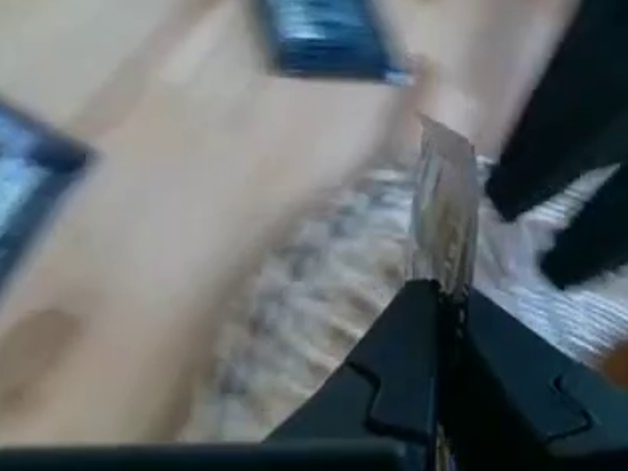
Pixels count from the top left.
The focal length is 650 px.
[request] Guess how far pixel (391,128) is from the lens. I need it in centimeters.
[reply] 29.9 centimeters
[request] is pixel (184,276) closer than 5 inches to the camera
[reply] no
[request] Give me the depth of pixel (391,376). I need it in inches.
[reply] 2.8 inches
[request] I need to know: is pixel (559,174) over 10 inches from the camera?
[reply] no
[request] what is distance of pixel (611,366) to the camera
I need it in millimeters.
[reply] 290 millimeters
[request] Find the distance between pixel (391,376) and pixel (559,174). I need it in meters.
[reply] 0.075 meters
